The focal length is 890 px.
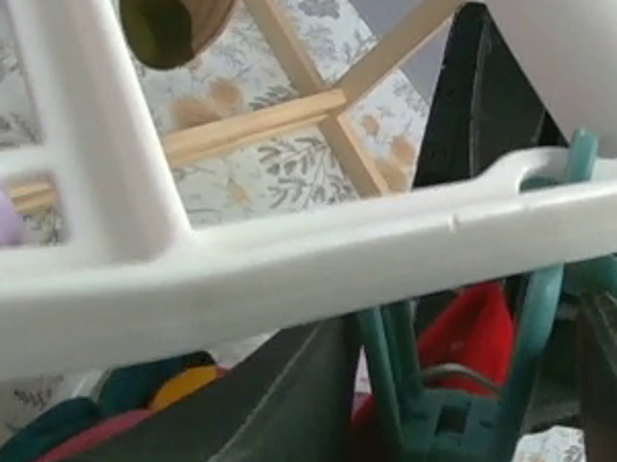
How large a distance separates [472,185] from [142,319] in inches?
1.63

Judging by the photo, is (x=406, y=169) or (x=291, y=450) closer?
(x=291, y=450)

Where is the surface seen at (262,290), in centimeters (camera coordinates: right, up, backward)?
(-0.4, -0.6, -9.3)

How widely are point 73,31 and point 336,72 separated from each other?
2.363ft

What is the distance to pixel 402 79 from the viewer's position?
2.817 feet

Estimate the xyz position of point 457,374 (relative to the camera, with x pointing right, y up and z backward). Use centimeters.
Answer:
(2.4, -2.3, -14.1)

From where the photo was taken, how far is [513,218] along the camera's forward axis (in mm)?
104

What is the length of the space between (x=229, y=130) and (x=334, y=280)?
59.6 cm

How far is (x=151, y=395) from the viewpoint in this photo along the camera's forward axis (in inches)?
18.49

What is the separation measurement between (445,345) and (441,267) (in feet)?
0.154

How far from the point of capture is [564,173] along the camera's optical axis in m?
0.116

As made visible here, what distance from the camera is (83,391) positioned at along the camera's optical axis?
46.4 centimetres

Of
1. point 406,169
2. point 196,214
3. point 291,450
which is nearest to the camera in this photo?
point 291,450

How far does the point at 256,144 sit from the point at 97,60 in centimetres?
62.1

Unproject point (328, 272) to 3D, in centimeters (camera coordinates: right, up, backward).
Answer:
(0.2, -0.4, -9.6)

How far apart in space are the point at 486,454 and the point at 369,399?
22 mm

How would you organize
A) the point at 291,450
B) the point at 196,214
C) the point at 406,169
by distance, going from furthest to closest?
the point at 406,169
the point at 196,214
the point at 291,450

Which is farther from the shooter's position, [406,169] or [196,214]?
[406,169]

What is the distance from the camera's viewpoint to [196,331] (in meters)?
0.093

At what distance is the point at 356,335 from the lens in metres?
0.131

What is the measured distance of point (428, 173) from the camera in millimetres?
238

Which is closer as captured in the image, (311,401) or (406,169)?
(311,401)

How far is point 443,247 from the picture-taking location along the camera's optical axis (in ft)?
0.333
